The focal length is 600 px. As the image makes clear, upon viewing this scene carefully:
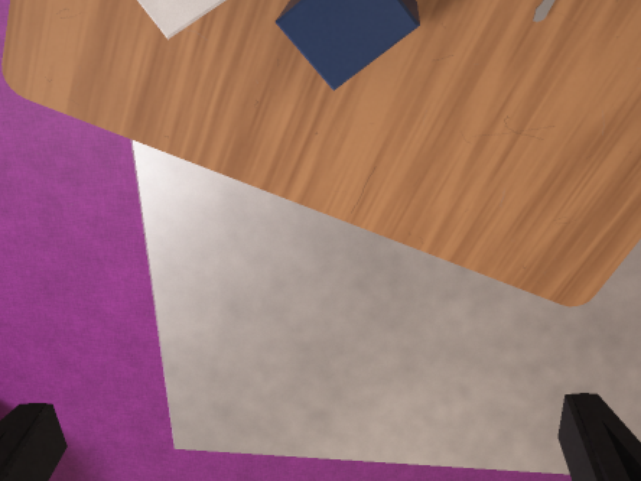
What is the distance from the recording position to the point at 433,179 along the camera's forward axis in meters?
0.363

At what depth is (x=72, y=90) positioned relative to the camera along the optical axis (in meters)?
0.357

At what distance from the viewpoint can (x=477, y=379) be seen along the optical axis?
1.489 feet

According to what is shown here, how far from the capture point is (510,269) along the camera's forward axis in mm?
394

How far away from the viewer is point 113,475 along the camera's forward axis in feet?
5.609

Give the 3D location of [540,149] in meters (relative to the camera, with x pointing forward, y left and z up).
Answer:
(0.343, -0.131, 0.054)

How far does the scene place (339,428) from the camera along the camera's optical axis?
499mm

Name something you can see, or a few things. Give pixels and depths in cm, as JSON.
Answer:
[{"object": "block", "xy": [350, 13], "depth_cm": 26.4}]

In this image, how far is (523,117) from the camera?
33.3 cm

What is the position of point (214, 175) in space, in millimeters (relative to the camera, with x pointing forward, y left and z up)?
(379, 64, 41)

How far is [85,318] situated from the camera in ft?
4.586
